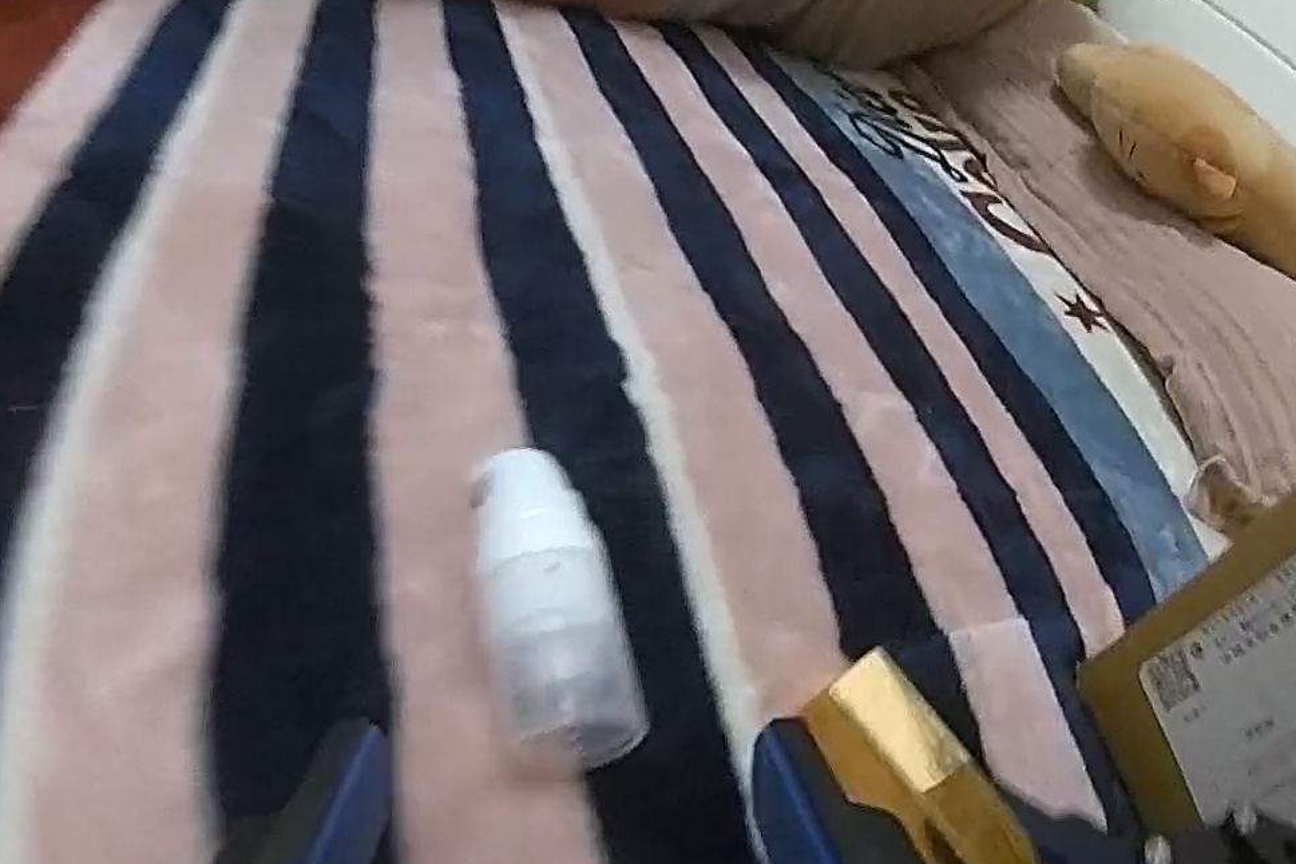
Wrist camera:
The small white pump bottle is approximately 0.025 m in width.
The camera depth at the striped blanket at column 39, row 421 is 0.147 m.
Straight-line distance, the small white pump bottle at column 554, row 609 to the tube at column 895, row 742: 0.074 m.
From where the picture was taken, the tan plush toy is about 0.333 m away.
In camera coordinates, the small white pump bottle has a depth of 0.139 m.
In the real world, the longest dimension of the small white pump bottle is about 0.063 m.
